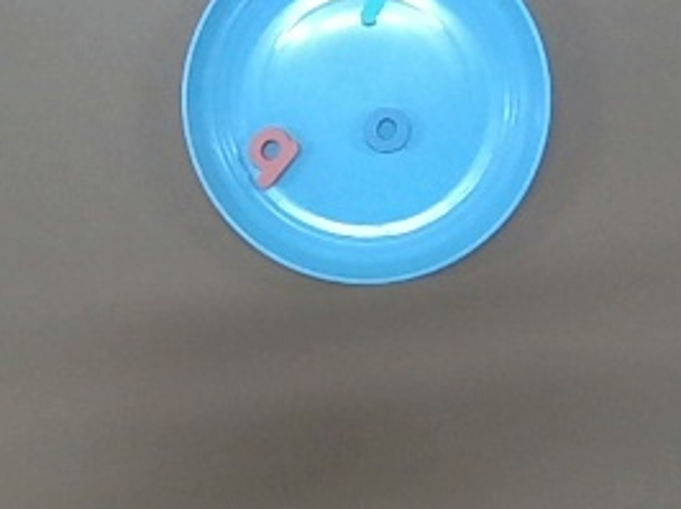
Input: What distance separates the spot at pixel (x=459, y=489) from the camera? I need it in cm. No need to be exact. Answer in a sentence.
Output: The camera sees the spot at pixel (x=459, y=489) at a depth of 59 cm.
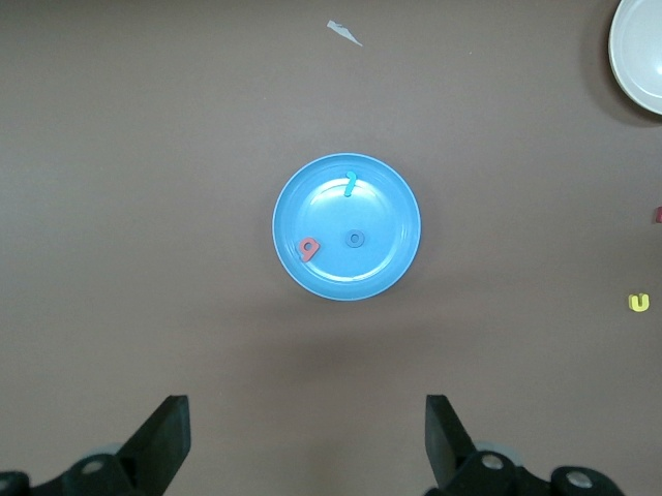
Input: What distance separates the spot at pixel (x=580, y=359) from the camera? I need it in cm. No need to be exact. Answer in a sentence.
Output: The camera sees the spot at pixel (x=580, y=359) at a depth of 57 cm.
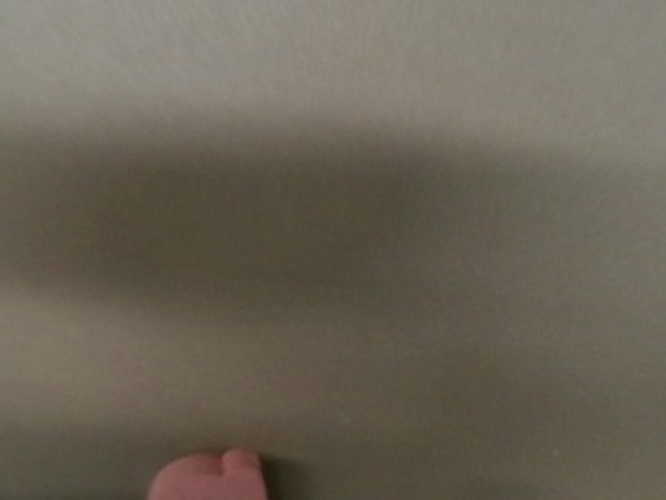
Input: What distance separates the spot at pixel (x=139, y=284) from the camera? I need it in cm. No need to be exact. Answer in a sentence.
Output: The camera sees the spot at pixel (x=139, y=284) at a depth of 16 cm.
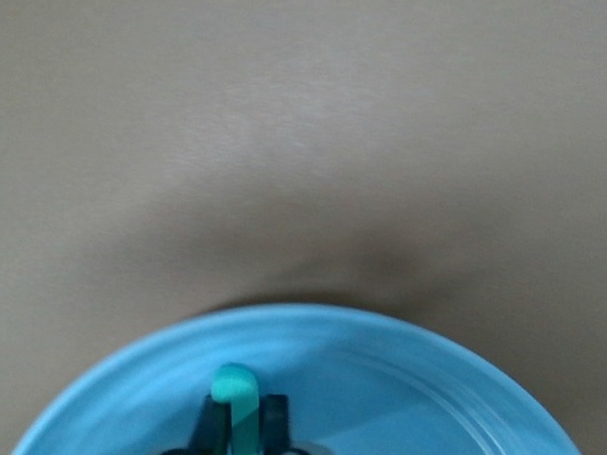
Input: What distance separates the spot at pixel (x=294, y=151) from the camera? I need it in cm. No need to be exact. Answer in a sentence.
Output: The camera sees the spot at pixel (x=294, y=151) at a depth of 15 cm.
